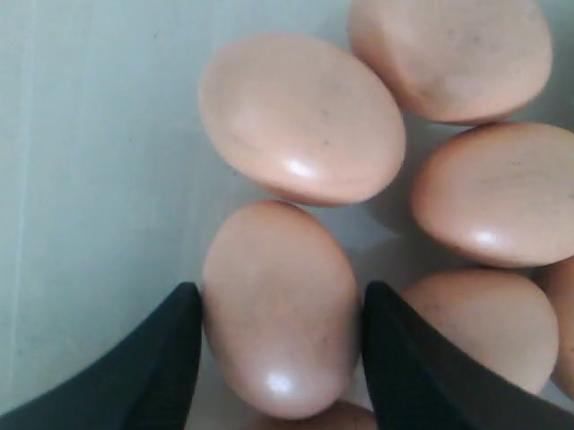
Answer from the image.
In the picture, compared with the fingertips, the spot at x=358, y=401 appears lower.
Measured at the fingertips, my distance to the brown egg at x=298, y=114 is 0.054 metres.
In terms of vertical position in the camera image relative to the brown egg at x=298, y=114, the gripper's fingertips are further down.
